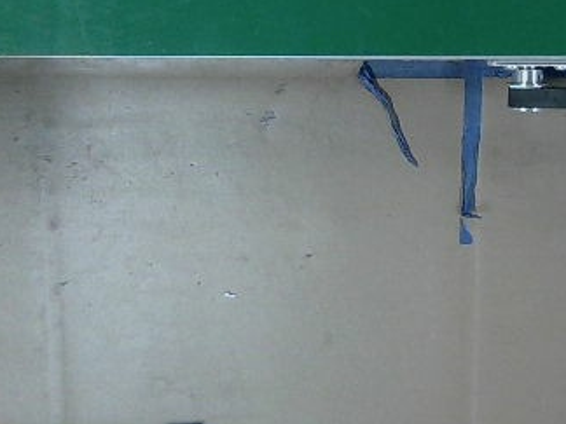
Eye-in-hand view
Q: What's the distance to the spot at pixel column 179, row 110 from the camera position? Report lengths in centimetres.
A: Roughly 47.7 centimetres.
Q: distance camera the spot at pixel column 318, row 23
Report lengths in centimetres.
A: About 38.5 centimetres.
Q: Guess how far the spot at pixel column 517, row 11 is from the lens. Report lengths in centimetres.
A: 37.0 centimetres or so.
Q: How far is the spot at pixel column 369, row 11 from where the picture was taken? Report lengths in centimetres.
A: About 38.1 centimetres from the camera.
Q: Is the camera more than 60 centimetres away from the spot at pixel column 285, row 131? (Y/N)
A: N.
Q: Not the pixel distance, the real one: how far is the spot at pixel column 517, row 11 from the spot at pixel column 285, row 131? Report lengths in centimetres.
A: That's roughly 15.6 centimetres.
